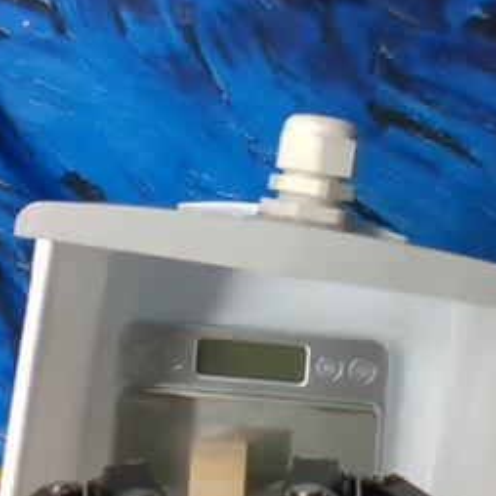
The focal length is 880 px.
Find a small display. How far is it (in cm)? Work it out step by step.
Pixel: (229, 358)
Edge pixels: (198, 355), (305, 365)
Size in pixels = √((305 - 198)² + (365 - 355)²) = 107 px
Real size ≈ 4.1 cm
Distance = focal length × real size / size in pixels = 880 × 4.1 / 107 = 33.7 cm
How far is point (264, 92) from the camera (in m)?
0.45
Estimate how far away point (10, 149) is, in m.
0.44
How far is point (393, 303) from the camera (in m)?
0.34
